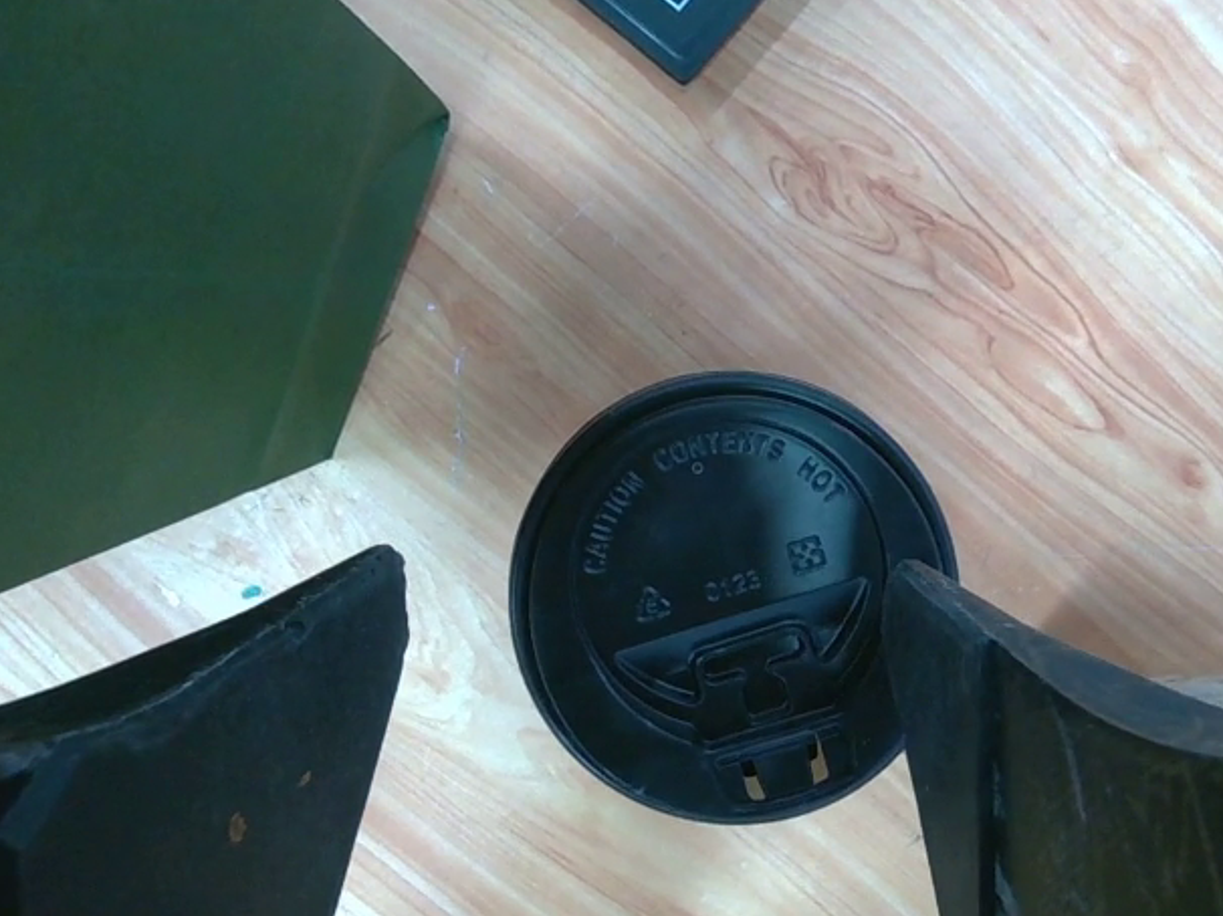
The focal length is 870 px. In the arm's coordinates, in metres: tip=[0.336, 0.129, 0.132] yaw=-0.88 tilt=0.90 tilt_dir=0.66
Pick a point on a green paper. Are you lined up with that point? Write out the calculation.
Green paper: at (136, 158)
Going straight down, the gripper lands at: (643, 571)
Offset right in the picture ≈ -0.080 m
Offset up in the picture ≈ 0.067 m
Picture right, in the arm's axes = (cos(yaw), sin(yaw)) = (cos(-0.88), sin(-0.88)) = (0.637, -0.771)
Picture up, in the arm's axes = (-sin(yaw), cos(yaw)) = (0.771, 0.637)
Move = offset right · picture right + offset up · picture up = -0.080 · (0.637, -0.771) + 0.067 · (0.771, 0.637) = (0.001, 0.104) m
New position = tip + move = (0.336, 0.129) + (0.001, 0.104) = (0.337, 0.233) m
Distance to move = √(0.001² + 0.104²) = 0.104 m
Lined up (within 0.02 m)? 0.104 ≥ 0.02, so no
